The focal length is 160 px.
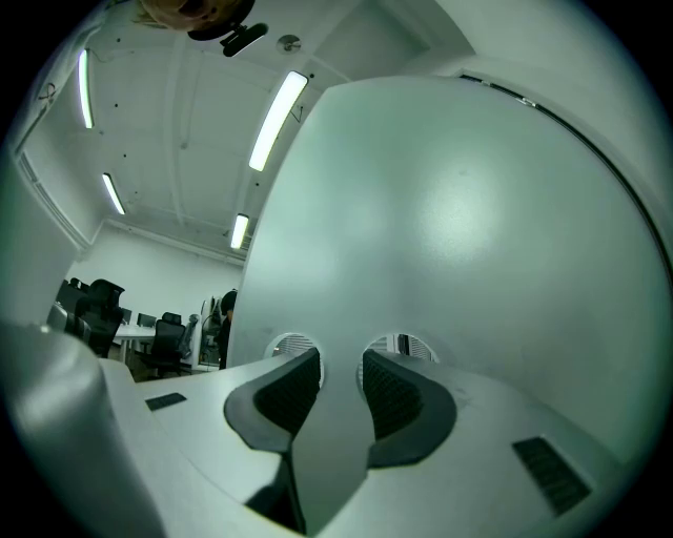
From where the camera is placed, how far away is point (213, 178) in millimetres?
2330

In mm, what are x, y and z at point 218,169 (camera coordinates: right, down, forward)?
(-2229, -1857, 2208)

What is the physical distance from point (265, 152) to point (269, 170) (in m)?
1.277

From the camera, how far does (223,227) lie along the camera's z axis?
3393mm

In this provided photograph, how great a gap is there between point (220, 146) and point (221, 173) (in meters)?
0.568

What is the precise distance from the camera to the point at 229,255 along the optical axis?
409.3 centimetres

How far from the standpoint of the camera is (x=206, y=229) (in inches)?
133.14

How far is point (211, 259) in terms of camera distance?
3906mm

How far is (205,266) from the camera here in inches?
145.42

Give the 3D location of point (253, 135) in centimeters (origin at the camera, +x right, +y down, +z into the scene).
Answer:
(-131.3, -208.7, 182.3)

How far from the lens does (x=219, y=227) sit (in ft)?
11.038

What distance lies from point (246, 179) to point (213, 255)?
263.8cm

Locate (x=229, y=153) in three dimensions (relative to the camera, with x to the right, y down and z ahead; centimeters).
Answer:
(-185.2, -197.3, 200.6)

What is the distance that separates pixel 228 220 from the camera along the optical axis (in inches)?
131.93

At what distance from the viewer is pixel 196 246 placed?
11.545 ft

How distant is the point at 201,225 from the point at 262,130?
11.299 ft

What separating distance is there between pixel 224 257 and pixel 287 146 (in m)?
3.534
